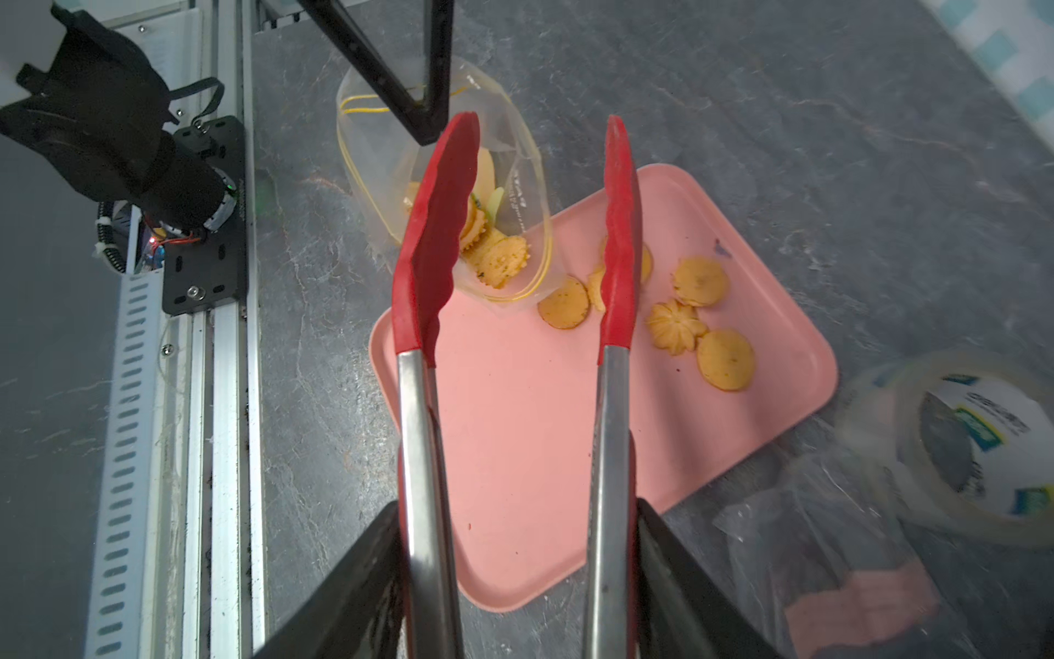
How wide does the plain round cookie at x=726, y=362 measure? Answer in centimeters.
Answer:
Somewhere near 4.2 cm.
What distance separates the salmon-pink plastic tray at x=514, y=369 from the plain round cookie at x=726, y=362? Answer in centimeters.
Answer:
The distance is about 16.0 cm.
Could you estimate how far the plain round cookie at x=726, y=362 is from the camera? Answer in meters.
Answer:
Roughly 0.276 m.
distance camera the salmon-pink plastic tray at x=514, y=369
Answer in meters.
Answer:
It's 0.290 m away.
